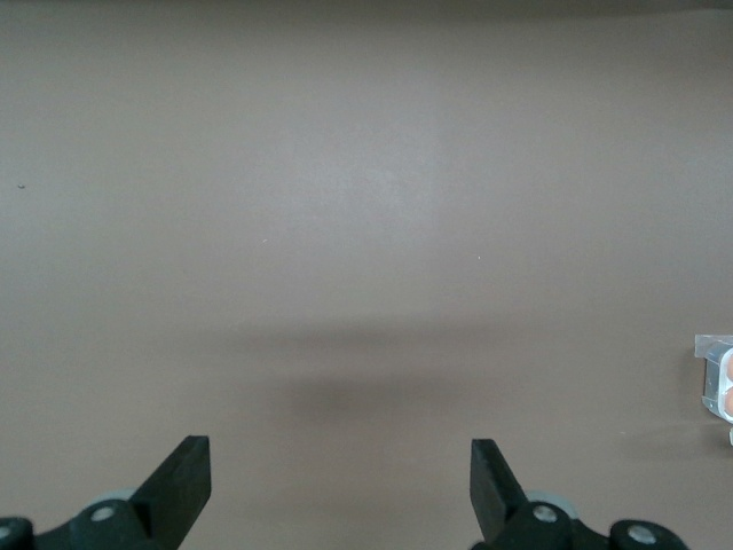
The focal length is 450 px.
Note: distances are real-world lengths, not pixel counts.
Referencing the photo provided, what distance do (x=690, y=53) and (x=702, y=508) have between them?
0.594 m

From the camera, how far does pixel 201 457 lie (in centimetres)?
14.3

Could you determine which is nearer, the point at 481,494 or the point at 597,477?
the point at 481,494

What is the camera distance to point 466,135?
0.554m

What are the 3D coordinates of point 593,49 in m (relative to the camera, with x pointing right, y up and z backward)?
(0.278, 0.286, -0.546)

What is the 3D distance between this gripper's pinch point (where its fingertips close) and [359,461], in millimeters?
461

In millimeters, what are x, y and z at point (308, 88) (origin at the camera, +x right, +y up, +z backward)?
(-76, 237, -548)

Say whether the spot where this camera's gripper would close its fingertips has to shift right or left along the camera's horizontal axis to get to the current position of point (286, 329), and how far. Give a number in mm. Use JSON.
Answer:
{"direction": "left", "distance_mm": 97}

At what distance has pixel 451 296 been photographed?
1.874ft

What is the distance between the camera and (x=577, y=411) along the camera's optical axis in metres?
0.585

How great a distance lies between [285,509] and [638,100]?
70.0cm

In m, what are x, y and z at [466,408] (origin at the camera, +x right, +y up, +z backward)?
(0.127, -0.169, -0.583)

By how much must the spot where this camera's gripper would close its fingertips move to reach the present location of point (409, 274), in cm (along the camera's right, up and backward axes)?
(6.0, 6.9, -40.4)

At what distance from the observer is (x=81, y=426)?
0.583 m

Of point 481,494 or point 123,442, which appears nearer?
point 481,494

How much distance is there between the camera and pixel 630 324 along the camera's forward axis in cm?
57.5

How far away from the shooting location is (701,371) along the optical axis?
581mm

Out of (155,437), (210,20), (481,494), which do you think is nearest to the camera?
(481,494)

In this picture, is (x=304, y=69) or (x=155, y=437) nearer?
(x=304, y=69)

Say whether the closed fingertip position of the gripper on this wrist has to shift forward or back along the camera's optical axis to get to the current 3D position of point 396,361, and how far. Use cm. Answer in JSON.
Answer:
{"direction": "forward", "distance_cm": 41.4}

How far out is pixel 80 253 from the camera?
1.852 feet

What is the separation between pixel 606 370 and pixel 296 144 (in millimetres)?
497

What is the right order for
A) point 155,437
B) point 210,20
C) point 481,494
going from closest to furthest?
point 481,494 → point 210,20 → point 155,437

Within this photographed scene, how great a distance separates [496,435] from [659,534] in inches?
20.73

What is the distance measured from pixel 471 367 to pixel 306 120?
378 millimetres

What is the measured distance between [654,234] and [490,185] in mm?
222

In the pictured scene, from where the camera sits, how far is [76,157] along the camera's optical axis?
0.554 metres
